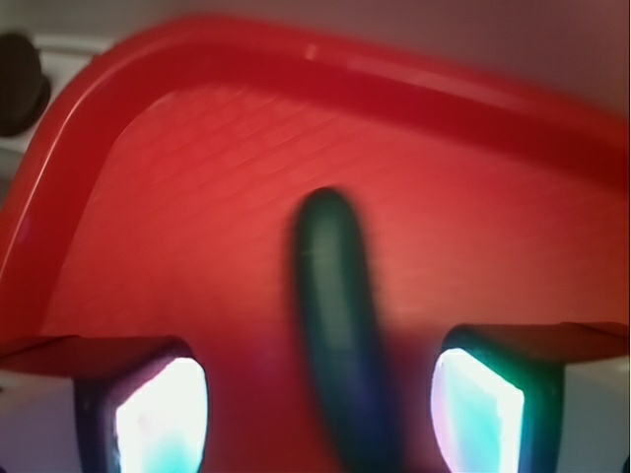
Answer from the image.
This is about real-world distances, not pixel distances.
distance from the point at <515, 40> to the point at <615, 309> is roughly 103 mm
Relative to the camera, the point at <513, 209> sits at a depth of 109 mm.
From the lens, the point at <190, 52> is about 115 mm away.
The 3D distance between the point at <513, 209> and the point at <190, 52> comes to 127 mm.
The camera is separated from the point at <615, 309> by 101 mm.
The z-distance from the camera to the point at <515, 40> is 111 mm.
